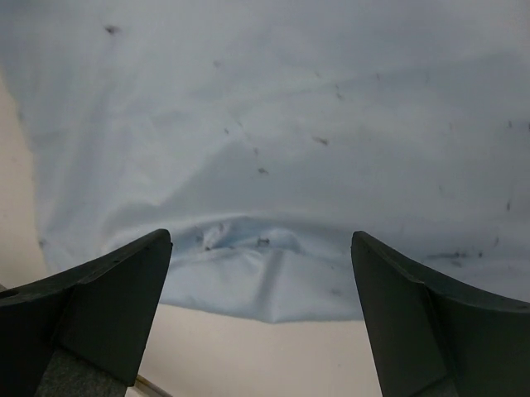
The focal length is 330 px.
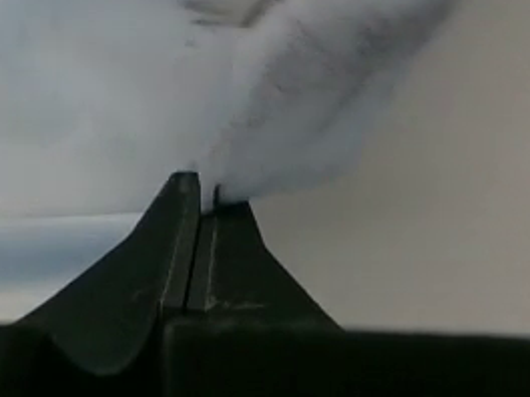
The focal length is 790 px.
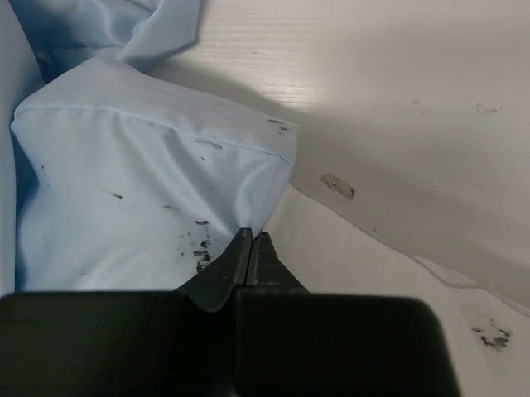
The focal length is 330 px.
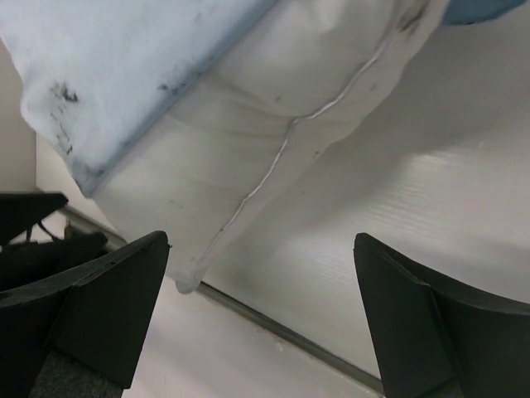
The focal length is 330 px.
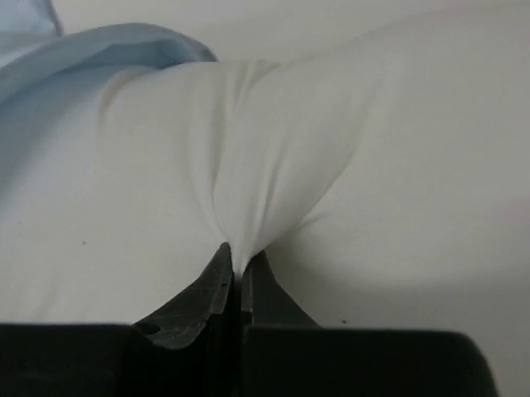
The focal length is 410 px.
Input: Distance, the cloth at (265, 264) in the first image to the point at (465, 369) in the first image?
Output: It's about 216 millimetres.
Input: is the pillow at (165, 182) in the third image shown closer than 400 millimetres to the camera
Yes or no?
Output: yes
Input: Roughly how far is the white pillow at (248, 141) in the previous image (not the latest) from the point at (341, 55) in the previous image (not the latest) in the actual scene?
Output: 63 millimetres or so.
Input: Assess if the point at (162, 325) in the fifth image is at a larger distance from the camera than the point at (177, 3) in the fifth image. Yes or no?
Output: no
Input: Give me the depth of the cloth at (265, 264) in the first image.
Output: 274 millimetres, roughly.
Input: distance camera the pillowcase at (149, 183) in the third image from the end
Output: About 174 millimetres from the camera.
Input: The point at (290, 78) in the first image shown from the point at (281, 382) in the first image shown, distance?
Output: Estimated: 259 millimetres.
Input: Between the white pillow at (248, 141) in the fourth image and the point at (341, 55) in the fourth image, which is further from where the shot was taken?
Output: It would be the white pillow at (248, 141) in the fourth image.
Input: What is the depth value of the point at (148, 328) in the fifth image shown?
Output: The camera is 74 millimetres from the point at (148, 328) in the fifth image shown.
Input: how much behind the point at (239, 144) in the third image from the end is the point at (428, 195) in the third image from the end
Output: About 85 millimetres.
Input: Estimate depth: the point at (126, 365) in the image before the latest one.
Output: 108 millimetres or so.
